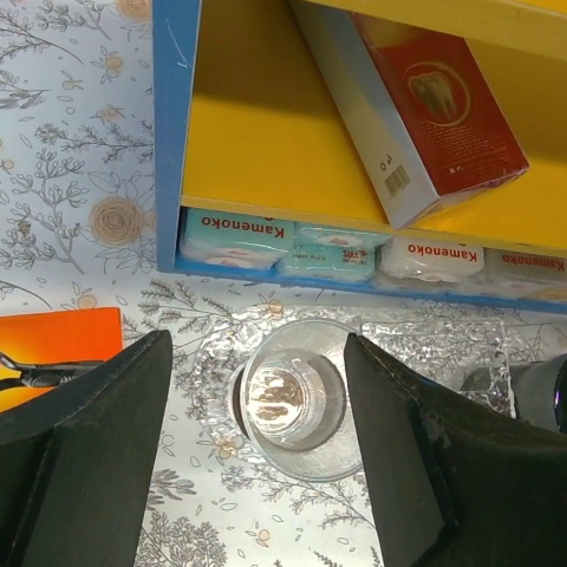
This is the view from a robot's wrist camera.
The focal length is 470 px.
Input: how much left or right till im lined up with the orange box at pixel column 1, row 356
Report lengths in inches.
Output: Left 6.6 in.
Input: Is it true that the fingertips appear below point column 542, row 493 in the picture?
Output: No.
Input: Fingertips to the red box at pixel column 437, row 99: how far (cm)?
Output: 14.4 cm.
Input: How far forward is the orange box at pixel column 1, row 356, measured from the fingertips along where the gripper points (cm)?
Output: 7.2 cm.
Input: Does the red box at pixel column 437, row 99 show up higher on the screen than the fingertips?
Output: Yes.
